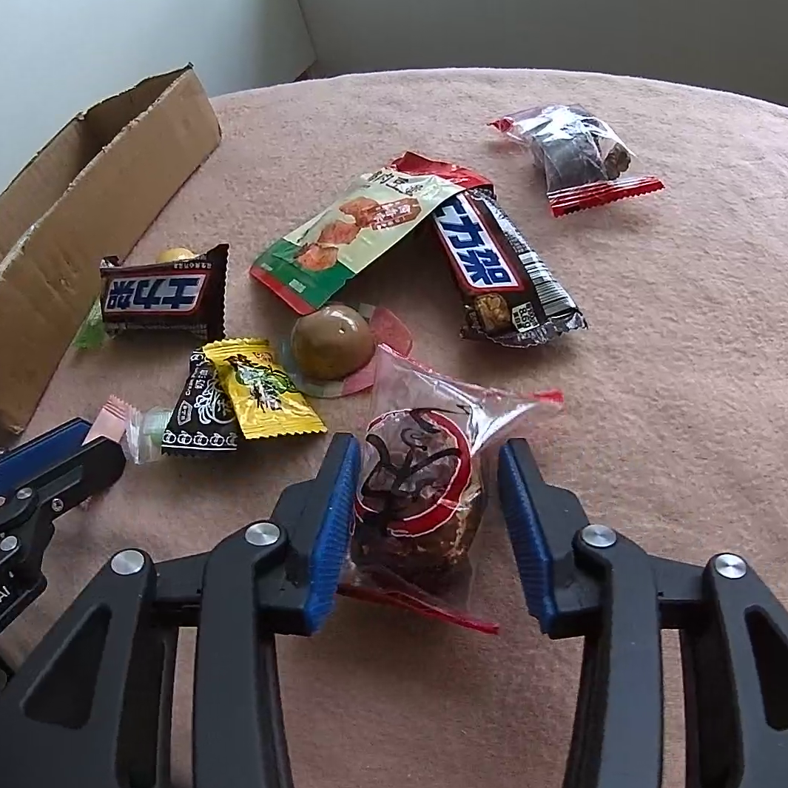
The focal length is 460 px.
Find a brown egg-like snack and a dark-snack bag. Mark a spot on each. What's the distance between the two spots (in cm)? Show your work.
Brown egg-like snack: at (333, 341), depth: about 14.5 cm
Dark-snack bag: at (436, 431), depth: about 10.7 cm
Gap in the image plane: about 3.8 cm
Depth gap = 14.5 - 10.7 = 3.8 cm
Straight-line distance = sqrt(gap in the image plane^2 + depth gap^2) = sqrt(3.8^2 + 3.8^2) = 5.4 cm
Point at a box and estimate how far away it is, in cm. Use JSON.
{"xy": [49, 277], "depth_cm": 17.3}
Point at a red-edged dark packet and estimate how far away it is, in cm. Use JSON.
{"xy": [181, 294], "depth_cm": 16.6}
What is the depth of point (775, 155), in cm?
18.8
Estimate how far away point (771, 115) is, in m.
0.212
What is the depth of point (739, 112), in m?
0.216
